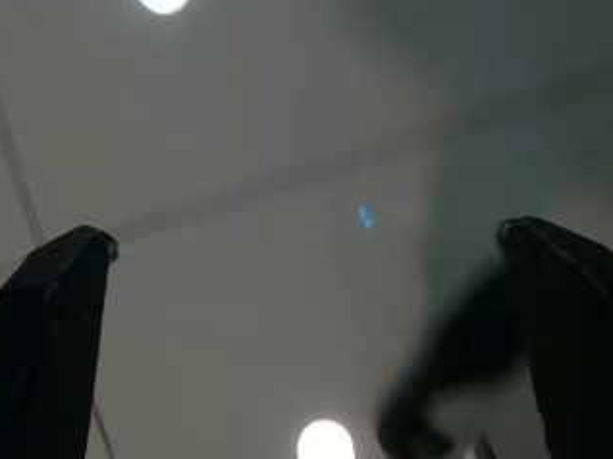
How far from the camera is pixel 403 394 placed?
642 millimetres

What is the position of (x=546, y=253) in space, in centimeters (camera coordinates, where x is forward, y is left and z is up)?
(10.5, -3.1, -0.3)

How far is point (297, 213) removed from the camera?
64.2 cm

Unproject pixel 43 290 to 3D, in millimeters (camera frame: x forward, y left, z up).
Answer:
(87, 30, -7)

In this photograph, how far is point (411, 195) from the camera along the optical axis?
638 millimetres

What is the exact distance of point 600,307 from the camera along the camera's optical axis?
0.296 ft

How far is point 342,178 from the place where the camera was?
63.5 centimetres

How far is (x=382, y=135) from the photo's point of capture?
631 millimetres

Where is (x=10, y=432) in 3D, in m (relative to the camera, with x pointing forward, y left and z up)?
(0.073, 0.028, -0.019)

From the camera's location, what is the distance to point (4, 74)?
63.7cm

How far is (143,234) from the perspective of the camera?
2.097 ft

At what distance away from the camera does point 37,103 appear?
63.4 centimetres
